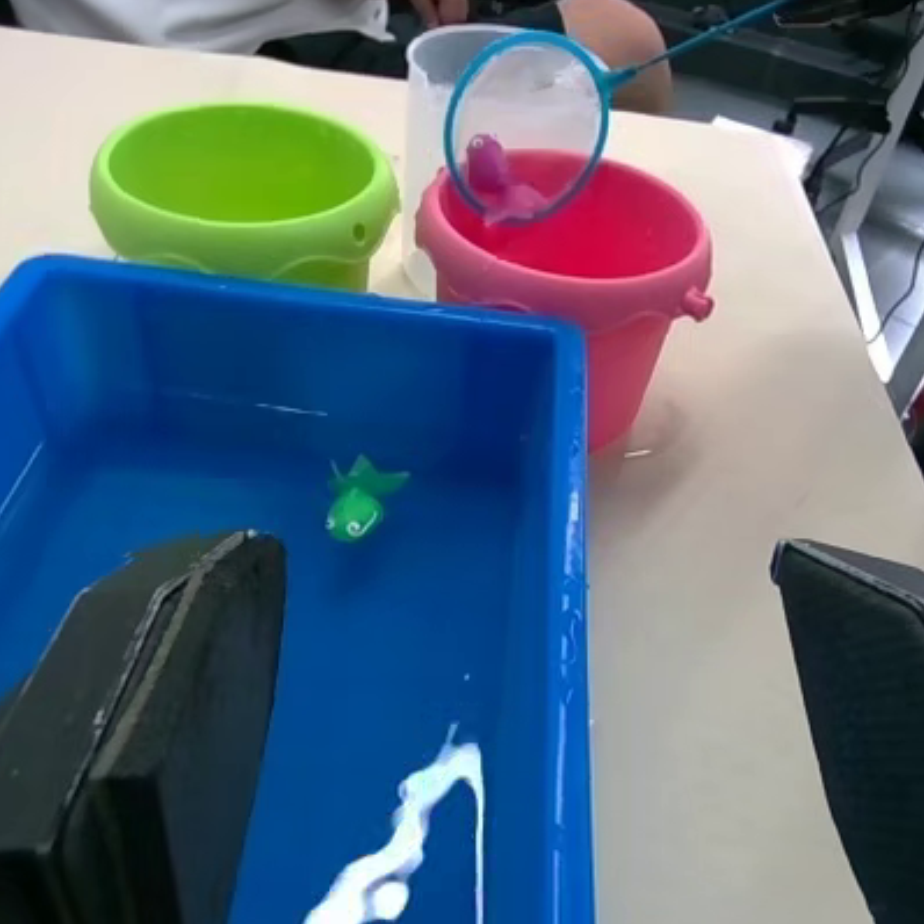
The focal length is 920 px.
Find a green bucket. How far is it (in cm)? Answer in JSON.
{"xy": [272, 193], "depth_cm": 38.9}
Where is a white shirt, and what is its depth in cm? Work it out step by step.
Position in the image: (214, 8)
Endpoints: (15, 8), (386, 8)
Apparent size = 386 - 15 = 371 px
Real size ~ 40.7 cm
Depth = focal length * real size / apparent size = 920 * 40.7 / 371 = 100.9 cm
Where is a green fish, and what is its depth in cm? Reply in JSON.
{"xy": [354, 514], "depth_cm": 31.0}
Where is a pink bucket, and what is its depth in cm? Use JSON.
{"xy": [627, 217], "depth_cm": 37.6}
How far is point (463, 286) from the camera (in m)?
0.320
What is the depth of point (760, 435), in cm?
40.4
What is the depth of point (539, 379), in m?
0.310
